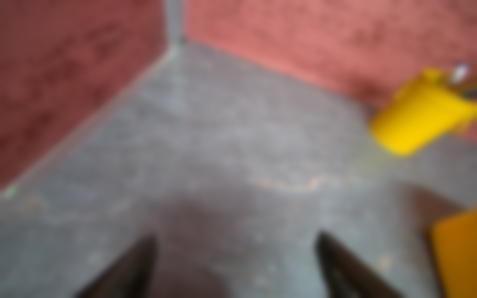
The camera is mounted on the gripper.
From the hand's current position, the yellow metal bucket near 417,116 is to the right.
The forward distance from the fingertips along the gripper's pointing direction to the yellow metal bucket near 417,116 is 21.1 centimetres.
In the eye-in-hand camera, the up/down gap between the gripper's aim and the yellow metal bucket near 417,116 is 0.5 centimetres up.
